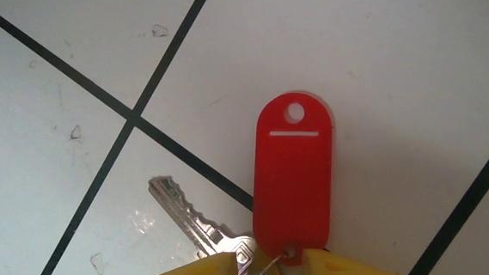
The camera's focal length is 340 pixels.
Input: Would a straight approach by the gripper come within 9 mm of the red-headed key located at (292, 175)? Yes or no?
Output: No
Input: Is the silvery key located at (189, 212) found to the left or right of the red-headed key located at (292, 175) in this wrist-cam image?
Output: left
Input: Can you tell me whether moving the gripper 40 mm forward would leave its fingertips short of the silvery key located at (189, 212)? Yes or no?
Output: No
